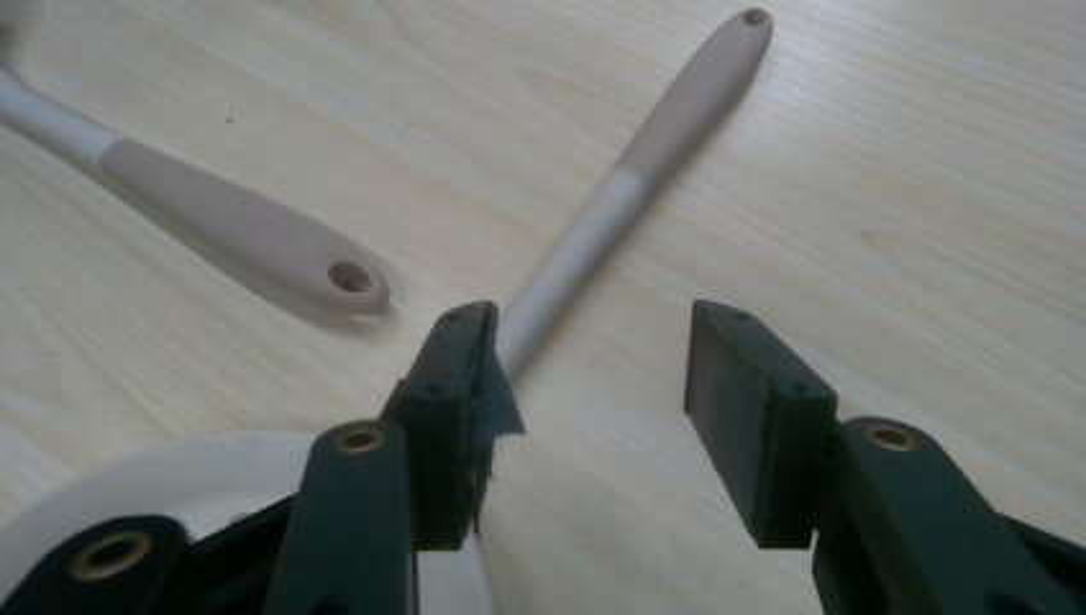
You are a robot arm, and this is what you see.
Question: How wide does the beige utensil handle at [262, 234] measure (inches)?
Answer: About 0.8 inches

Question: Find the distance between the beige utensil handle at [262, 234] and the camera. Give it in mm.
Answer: About 170 millimetres

